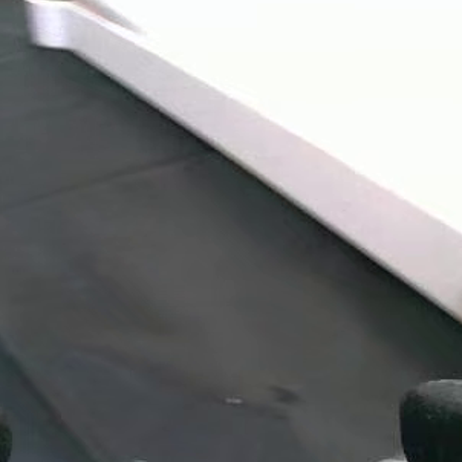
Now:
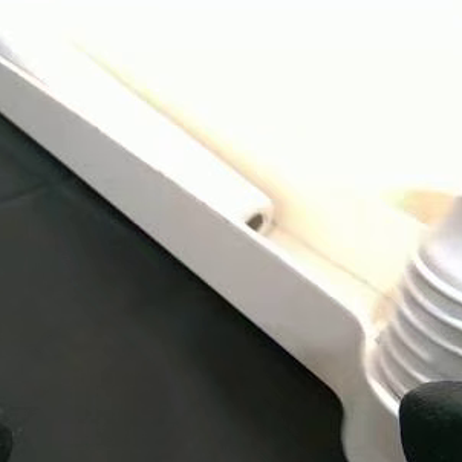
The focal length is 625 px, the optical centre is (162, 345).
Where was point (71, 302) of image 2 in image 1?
[213, 255]
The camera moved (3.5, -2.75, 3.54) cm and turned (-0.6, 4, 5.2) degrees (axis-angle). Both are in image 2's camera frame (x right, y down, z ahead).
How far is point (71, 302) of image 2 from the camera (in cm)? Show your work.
In image 1: (213, 255)
Lens distortion: small
Corrected for the turn = (213, 255) rotated by (0.6, -4, -5.2) degrees = (161, 246)
Shift in x = 161 - 71 = 90 px
Pixels from centre = 161 - 162 = -1 px
Depth = (focal length · move right - pixels from centre · move ahead) / shift = (625 · 3.5 - (-1) · 3.54) / 90 = (2187.5 - (-3.54)) / 90 = 2191.04 / 90 = 24.3 cm
